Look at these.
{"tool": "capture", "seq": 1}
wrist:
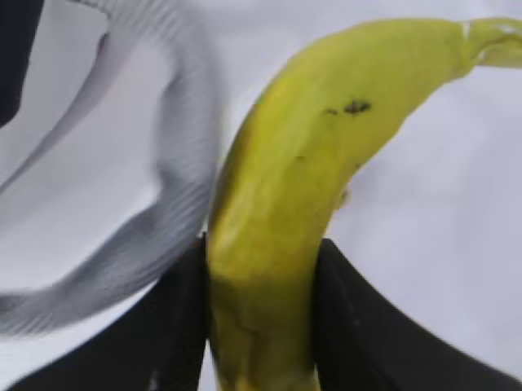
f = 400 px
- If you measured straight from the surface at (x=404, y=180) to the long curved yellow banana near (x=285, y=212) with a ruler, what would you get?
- 282 mm.
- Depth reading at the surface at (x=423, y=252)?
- 351 mm.
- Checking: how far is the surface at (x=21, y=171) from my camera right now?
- 288 mm.
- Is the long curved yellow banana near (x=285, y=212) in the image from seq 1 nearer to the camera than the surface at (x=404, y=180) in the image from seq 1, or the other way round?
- The long curved yellow banana near (x=285, y=212) in the image from seq 1.
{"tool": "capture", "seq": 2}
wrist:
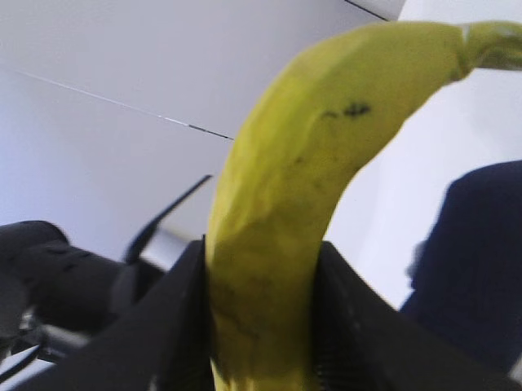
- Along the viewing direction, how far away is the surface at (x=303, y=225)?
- 91 mm.
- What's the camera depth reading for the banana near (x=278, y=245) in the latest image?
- 90 mm.
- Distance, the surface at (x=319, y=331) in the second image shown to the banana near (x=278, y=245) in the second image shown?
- 26 mm.
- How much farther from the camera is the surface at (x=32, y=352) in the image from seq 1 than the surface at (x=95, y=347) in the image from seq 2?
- 222 mm.
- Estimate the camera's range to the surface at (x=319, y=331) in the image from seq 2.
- 98 mm.
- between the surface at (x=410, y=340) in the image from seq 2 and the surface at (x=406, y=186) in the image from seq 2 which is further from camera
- The surface at (x=406, y=186) in the image from seq 2.
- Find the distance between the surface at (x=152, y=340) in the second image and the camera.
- 69 mm.
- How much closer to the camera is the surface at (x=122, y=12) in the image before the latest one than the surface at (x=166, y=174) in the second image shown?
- 597 mm.
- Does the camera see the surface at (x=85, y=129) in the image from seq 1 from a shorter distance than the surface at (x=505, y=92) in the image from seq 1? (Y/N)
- Y.
